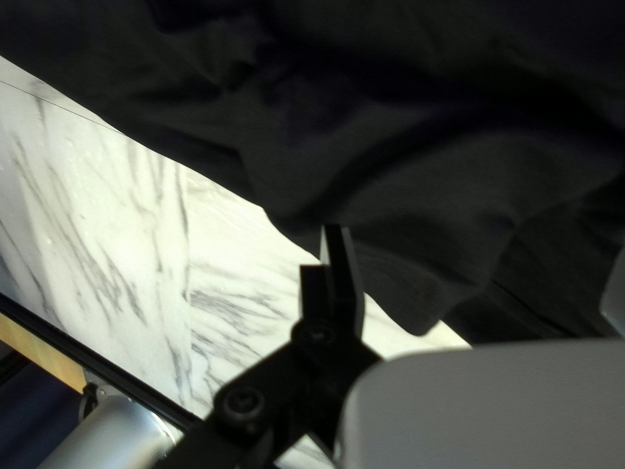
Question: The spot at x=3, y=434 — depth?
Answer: 788 mm

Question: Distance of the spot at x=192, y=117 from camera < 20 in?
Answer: yes

